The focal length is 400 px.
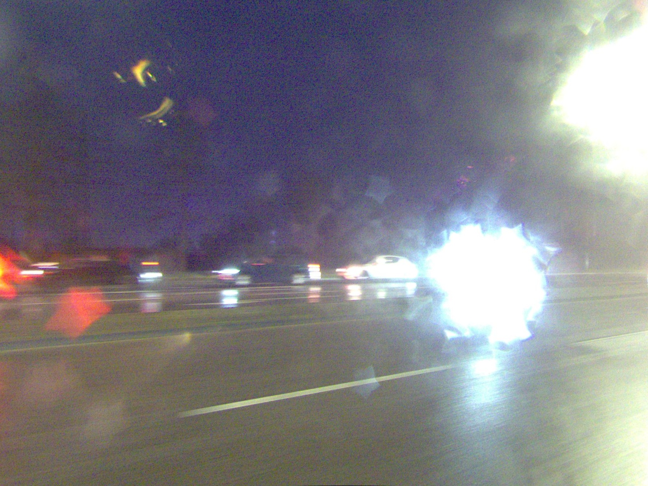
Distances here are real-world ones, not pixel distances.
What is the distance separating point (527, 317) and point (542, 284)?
268 inches

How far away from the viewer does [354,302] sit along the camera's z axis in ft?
31.6

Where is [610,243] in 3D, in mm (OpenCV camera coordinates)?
(44642, 11, 59527)

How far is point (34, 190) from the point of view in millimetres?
26639

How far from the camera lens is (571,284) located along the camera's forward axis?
15136 mm

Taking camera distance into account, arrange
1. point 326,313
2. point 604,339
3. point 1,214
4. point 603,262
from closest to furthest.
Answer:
point 604,339, point 326,313, point 1,214, point 603,262

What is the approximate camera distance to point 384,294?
35.9 feet

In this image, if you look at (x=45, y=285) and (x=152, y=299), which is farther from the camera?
(x=45, y=285)

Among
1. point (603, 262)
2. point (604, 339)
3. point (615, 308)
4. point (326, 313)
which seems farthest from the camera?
point (603, 262)

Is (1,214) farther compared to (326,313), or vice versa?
(1,214)

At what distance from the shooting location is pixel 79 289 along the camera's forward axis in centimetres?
1459

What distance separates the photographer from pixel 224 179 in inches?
1249

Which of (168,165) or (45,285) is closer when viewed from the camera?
(45,285)

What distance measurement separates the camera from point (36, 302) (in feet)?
33.8

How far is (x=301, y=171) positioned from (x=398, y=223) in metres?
17.9

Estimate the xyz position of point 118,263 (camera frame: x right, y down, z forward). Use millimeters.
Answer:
(-7683, 738, 15411)

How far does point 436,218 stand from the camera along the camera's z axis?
48.4m

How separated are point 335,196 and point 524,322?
86.2 feet

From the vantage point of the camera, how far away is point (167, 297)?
11.3 metres

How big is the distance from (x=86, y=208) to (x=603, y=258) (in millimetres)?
65639

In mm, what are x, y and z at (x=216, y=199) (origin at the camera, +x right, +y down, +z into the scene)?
(-8166, -3243, 31135)

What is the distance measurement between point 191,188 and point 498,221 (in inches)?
1274

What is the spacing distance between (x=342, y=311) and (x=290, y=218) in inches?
988
